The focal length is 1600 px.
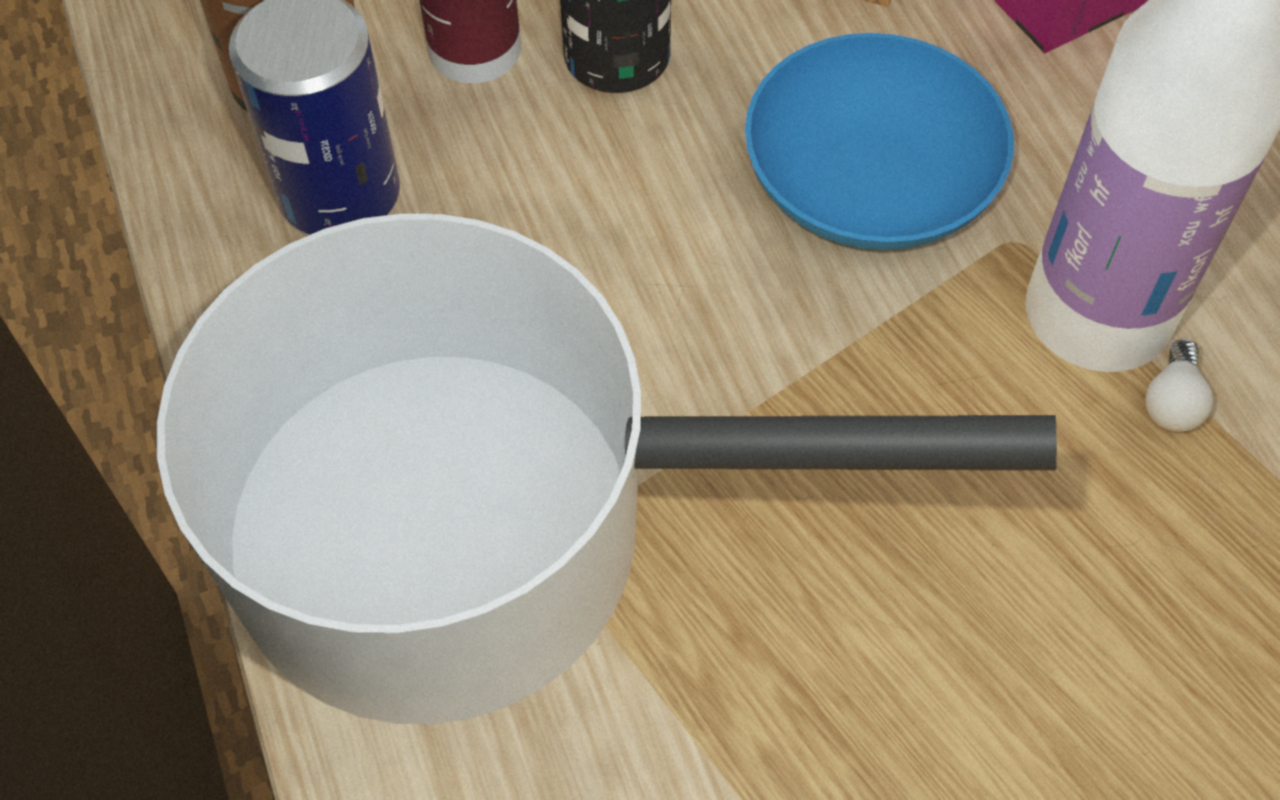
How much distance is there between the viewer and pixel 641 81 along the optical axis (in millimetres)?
889

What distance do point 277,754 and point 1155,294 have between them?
0.452m

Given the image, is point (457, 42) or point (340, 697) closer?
point (340, 697)

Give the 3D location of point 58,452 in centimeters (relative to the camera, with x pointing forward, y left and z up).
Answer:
(126.7, 46.0, -4.1)

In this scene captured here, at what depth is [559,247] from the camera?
847mm

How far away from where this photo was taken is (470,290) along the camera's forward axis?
0.756 meters

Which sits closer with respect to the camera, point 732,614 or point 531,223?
point 732,614

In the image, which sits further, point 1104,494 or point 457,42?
point 457,42

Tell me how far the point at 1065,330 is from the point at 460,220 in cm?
30.4

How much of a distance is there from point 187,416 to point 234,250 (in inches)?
7.05

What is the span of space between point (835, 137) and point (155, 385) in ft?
3.721

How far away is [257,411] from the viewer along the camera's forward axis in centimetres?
76.0

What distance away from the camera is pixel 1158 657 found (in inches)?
28.71

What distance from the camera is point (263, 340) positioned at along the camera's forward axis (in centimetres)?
73.4

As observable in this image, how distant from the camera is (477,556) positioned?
752 mm

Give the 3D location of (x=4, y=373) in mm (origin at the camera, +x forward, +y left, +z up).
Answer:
(1159, 459, 19)

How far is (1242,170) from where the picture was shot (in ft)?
2.210
